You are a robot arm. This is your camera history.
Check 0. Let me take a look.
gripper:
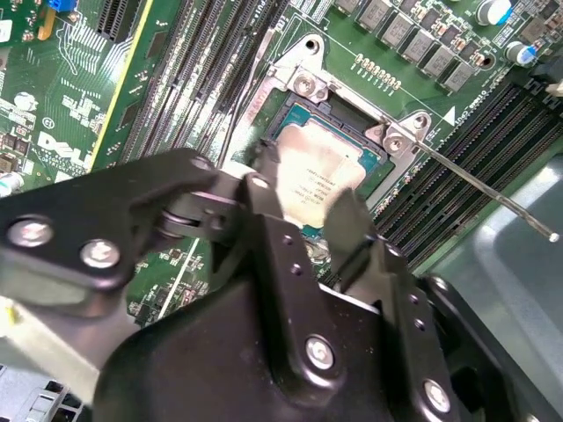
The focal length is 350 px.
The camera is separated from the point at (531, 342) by 13.2 cm.
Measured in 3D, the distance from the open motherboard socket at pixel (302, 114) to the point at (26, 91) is 11.9 cm.
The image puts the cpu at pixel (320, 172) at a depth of 15.6 cm.
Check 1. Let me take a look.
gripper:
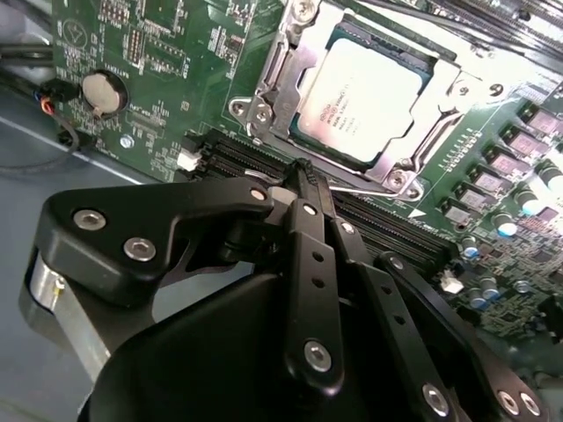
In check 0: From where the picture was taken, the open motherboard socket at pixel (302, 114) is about 14.6 cm away.
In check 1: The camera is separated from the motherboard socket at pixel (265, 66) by 14.9 cm.
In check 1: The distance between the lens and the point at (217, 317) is 7.2 cm.
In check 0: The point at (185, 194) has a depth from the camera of 10.2 cm.
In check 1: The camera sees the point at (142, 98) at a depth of 17.6 cm.
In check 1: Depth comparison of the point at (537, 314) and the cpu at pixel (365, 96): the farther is the point at (537, 314).
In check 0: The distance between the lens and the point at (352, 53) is 13.7 cm.
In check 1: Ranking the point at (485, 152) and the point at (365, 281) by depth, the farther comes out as the point at (485, 152).
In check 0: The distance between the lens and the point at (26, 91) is 14.8 cm.
